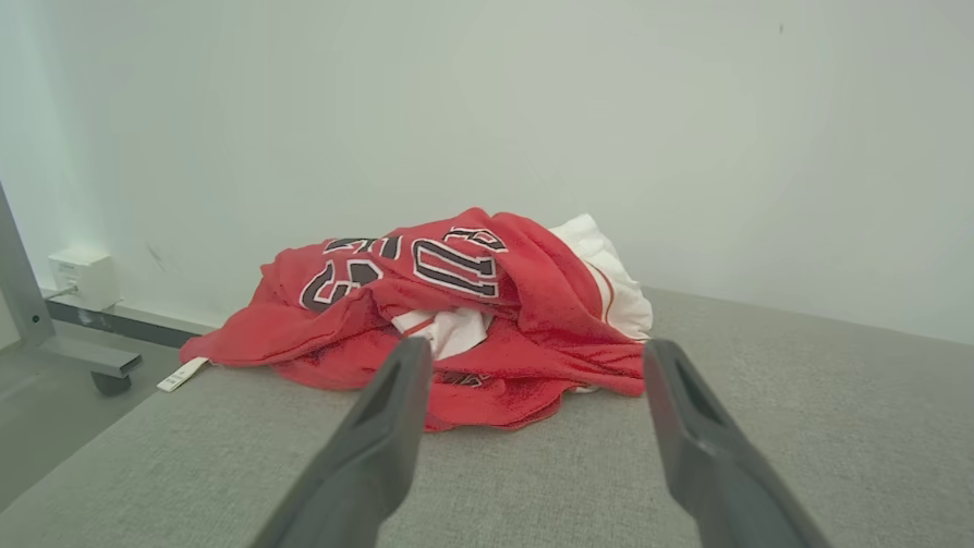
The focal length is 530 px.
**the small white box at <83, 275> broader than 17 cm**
nope

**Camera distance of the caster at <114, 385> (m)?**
0.744

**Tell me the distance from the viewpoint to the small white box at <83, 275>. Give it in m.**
0.798

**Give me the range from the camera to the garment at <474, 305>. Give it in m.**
0.318

